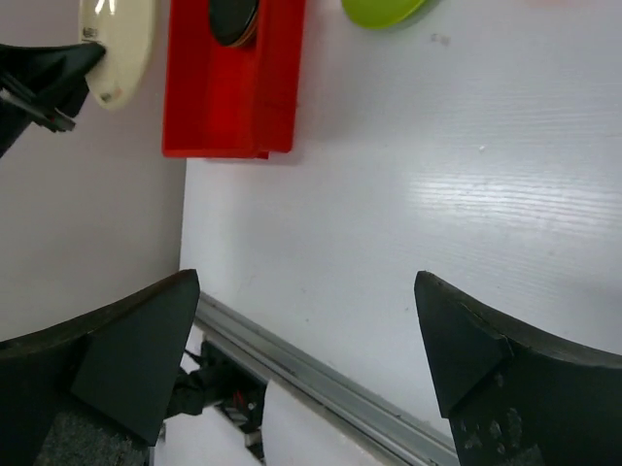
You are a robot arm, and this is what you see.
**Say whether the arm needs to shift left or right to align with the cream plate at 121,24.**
Left.

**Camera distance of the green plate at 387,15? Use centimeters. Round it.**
Approximately 41 centimeters.

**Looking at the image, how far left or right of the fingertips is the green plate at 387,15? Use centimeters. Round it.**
8 centimeters right.

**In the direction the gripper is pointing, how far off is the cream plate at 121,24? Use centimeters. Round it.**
Approximately 29 centimeters.

